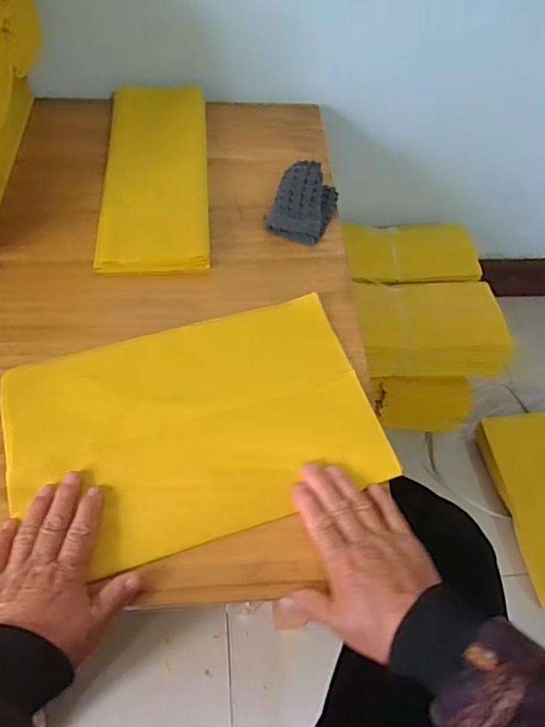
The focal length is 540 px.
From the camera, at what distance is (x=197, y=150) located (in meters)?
0.665

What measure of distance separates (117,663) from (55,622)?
0.489 m

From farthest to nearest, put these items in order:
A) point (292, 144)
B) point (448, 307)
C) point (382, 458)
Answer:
point (448, 307) → point (292, 144) → point (382, 458)

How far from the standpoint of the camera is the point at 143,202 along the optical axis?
1.985 ft

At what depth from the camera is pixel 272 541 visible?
0.440 m

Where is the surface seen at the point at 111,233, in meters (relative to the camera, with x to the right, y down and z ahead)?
(-0.175, -0.142, 0.583)

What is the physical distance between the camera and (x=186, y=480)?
45.9 cm

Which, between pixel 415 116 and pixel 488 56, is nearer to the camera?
pixel 488 56

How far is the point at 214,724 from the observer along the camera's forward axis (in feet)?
2.460

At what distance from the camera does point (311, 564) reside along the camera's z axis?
1.387 feet

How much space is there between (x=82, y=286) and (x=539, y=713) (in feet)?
1.724

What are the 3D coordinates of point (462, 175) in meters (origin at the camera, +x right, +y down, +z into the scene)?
(0.396, -0.391, 1.114)

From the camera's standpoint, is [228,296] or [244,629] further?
[244,629]

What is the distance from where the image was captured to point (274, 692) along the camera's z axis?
2.548 ft

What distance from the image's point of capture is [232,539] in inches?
17.41

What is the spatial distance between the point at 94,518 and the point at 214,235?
34.2 cm

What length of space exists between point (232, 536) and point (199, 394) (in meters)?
0.131

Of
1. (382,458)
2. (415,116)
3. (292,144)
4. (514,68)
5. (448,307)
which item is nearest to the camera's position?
(382,458)

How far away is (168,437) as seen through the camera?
475 mm

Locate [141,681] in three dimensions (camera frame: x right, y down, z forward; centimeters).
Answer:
(-18.6, 45.4, 76.7)

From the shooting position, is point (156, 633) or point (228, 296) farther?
point (156, 633)

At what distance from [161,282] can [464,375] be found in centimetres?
50.5

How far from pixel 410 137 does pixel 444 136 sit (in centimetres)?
7.0
